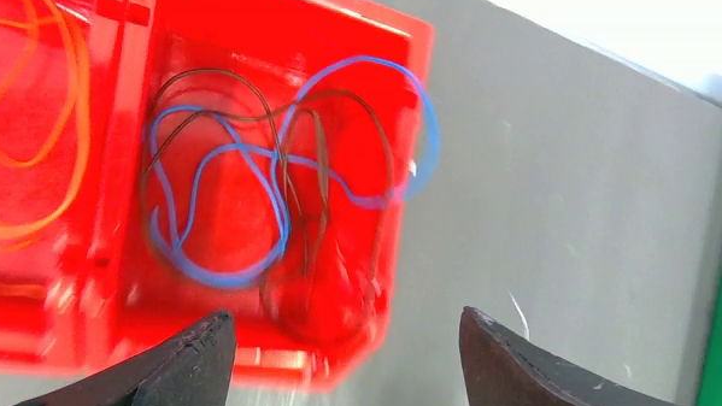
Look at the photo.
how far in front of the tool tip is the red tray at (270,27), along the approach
5.6 in
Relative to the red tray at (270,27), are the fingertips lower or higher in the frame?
Lower
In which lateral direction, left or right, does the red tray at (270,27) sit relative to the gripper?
Left
